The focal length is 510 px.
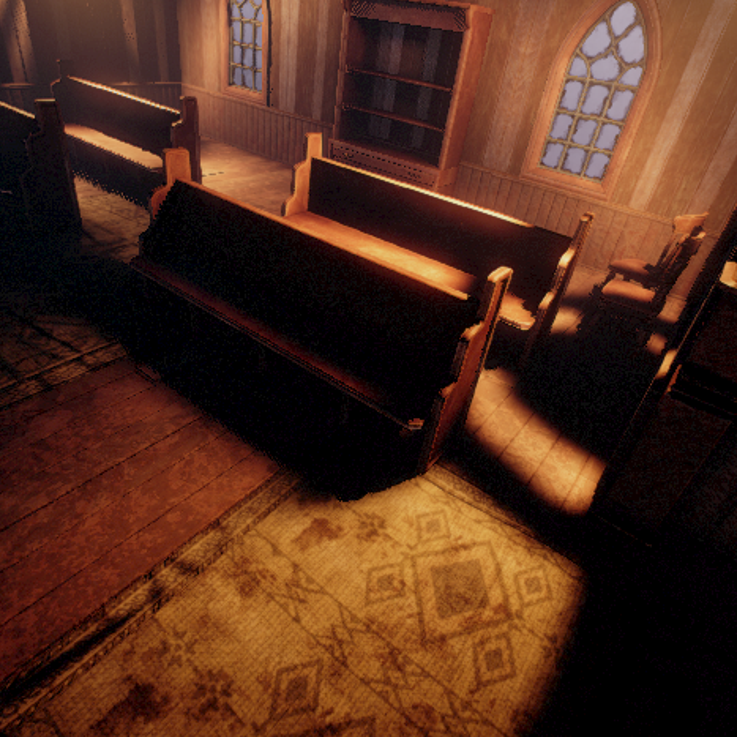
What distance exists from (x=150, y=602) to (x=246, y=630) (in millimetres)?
481

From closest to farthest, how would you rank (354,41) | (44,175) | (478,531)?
(478,531), (44,175), (354,41)

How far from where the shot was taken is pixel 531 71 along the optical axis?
6.23 metres

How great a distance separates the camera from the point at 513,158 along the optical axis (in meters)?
6.78

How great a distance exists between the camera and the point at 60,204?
5489 millimetres

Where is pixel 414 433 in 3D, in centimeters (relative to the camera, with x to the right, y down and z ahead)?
(32, 46, 363)

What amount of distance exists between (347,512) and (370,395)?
69 cm

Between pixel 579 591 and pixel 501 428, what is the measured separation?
131 centimetres

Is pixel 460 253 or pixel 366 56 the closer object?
pixel 460 253

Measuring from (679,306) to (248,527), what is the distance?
5721mm

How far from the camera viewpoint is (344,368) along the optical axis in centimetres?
327

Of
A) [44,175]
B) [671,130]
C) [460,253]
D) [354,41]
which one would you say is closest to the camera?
[460,253]

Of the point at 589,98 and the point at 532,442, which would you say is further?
the point at 589,98

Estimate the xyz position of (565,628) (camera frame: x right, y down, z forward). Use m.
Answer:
(0.97, 1.28, 2.55)

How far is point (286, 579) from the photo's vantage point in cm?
256

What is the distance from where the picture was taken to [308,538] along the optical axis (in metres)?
2.77

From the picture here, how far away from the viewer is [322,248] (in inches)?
137

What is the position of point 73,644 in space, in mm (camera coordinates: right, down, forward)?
(-1281, 1194, 2201)

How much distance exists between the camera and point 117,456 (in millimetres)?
3093

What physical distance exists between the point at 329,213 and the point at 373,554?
3.90 metres

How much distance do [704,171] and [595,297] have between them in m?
1.76

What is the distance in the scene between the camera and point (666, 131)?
5.68m

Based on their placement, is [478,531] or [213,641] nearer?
[213,641]
